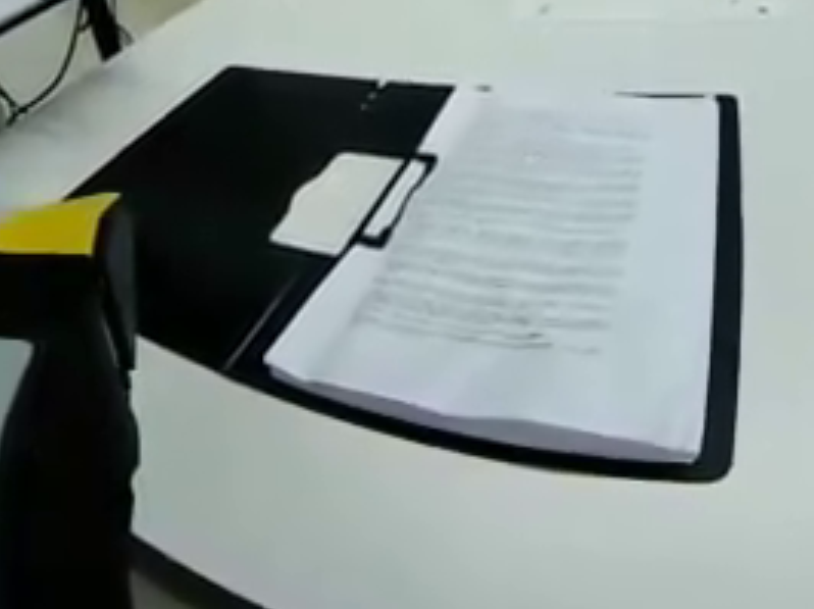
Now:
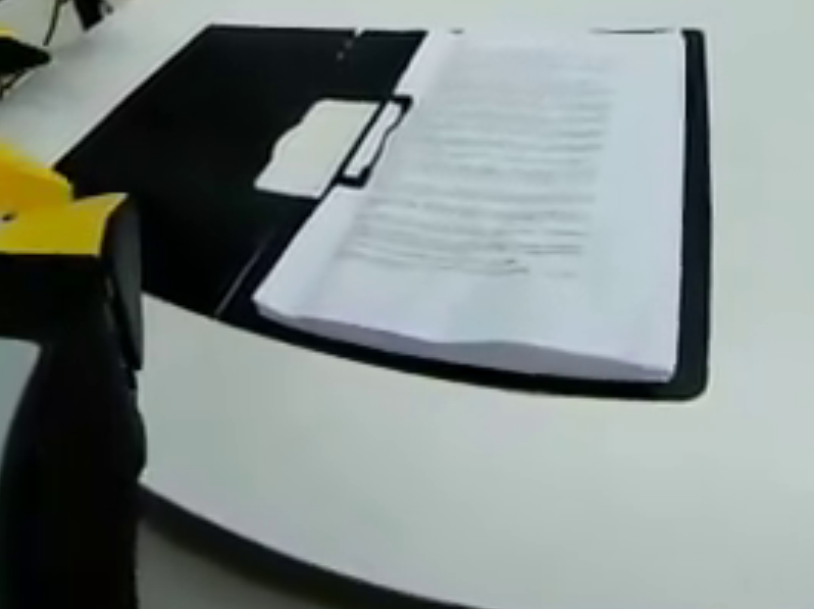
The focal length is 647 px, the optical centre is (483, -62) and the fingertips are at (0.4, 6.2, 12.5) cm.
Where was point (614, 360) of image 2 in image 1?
[638, 441]
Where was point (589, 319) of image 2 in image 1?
[613, 398]
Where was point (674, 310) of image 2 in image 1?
[702, 390]
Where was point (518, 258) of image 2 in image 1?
[542, 332]
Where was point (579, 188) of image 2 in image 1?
[608, 260]
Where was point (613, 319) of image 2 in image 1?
[638, 399]
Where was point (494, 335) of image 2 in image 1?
[514, 410]
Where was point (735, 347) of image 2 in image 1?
[760, 428]
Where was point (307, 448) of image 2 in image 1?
[314, 514]
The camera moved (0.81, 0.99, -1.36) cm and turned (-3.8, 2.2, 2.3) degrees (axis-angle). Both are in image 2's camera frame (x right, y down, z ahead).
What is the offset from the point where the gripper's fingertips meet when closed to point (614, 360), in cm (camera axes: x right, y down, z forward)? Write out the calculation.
In image 1: (638, 441)
Lens distortion: too large to triangulate
Depth by eye ~ 23.7 cm
Right of the camera ~ 5.7 cm
Down from the camera ~ 18.6 cm
From the fingertips = (right, down, depth) - fingertips = (5.7, 18.6, 23.7) - (0.4, 6.2, 12.5) = (5.3, 12.4, 11.2) cm
Would closing now pinch that exact spot? no
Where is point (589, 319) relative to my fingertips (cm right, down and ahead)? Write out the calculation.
In image 1: (613, 398)
Lens distortion: too large to triangulate
Depth by eye ~ 26.0 cm
Right of the camera ~ 4.9 cm
Down from the camera ~ 17.7 cm
From the fingertips = (right, down, depth) - fingertips = (4.9, 17.7, 26.0) - (0.4, 6.2, 12.5) = (4.5, 11.5, 13.5) cm
Would closing now pinch that exact spot? no
